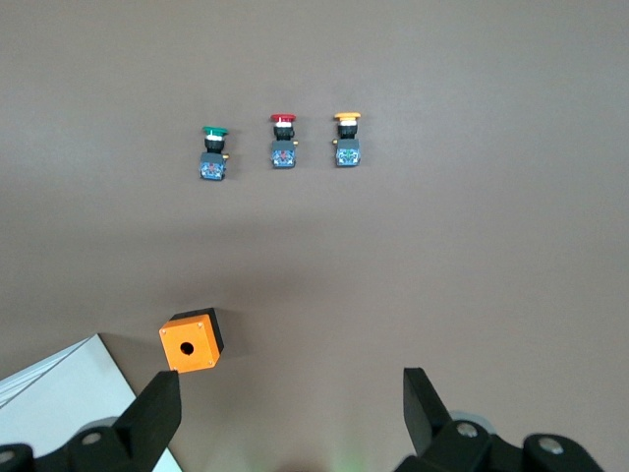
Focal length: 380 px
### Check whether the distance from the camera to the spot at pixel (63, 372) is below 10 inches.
nope

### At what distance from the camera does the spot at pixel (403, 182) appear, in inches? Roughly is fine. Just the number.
24

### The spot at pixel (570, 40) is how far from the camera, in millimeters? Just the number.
558

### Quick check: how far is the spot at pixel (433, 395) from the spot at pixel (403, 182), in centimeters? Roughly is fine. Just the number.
51

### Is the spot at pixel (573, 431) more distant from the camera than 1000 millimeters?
nope

